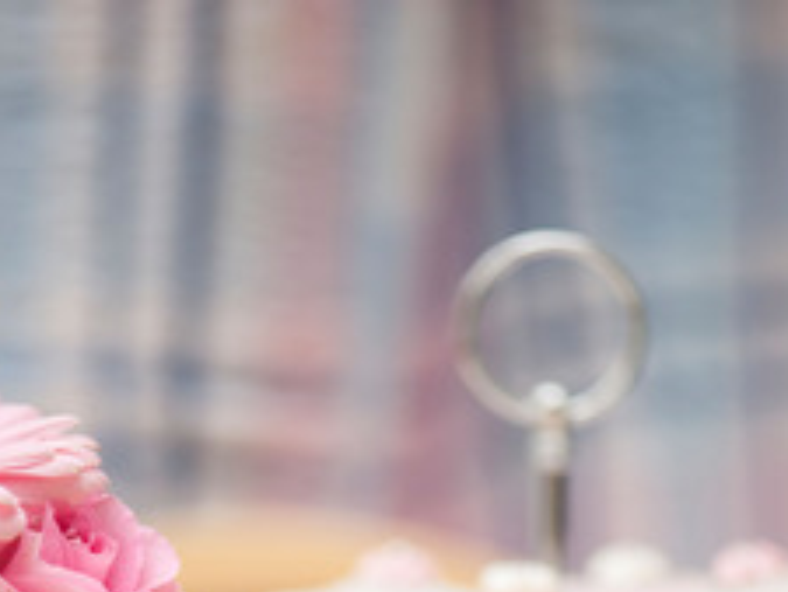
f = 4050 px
* **the cake stand metal handle at column 548, row 397 depth estimate:** 122.6 centimetres
* **farther item, the surface at column 61, row 576 vs the surface at column 274, row 562:** the surface at column 274, row 562
* **the surface at column 57, row 460 distance from viewpoint:** 92.4 centimetres
* **true distance the surface at column 61, row 576 to the cake stand metal handle at column 548, row 397:** 34.1 centimetres
* **the surface at column 15, row 443 observed depth:** 93.1 centimetres
